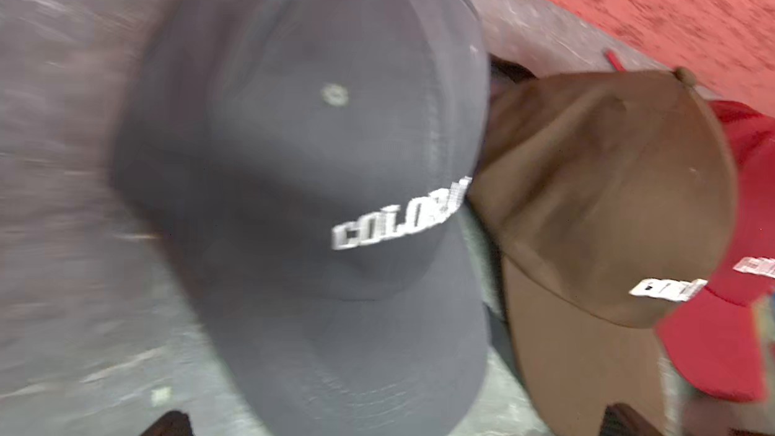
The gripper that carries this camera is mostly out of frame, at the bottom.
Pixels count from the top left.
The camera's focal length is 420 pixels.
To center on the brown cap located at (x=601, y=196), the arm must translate right.
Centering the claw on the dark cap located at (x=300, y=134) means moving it 33 mm left and 40 mm up.
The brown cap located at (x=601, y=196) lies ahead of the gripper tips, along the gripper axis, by 136 mm.
